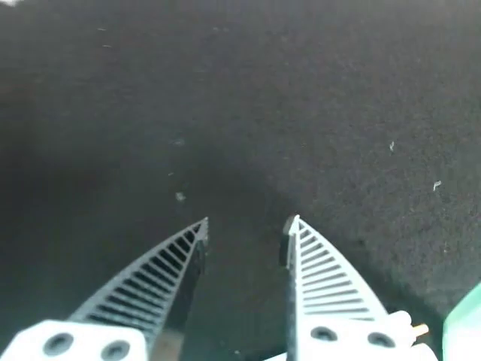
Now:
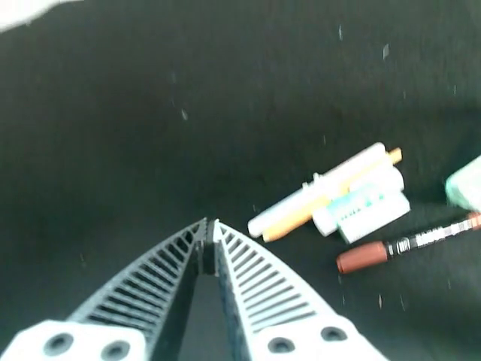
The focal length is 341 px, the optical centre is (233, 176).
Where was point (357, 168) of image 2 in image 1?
hidden
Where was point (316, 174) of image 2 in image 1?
hidden
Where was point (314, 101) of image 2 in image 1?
[337, 229]
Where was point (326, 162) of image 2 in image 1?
hidden
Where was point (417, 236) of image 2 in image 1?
out of view
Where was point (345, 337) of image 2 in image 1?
on the gripper
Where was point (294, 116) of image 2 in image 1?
hidden
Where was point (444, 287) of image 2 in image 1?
out of view
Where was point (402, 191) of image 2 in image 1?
out of view
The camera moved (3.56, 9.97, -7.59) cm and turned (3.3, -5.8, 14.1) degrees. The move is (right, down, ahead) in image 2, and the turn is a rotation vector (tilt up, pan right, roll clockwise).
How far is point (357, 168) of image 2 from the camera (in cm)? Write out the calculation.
Match in image 1: hidden, so can't triangulate
Depth ≈ 29.4 cm
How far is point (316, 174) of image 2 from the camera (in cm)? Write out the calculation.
Match in image 1: hidden, so can't triangulate
Depth ≈ 30.4 cm
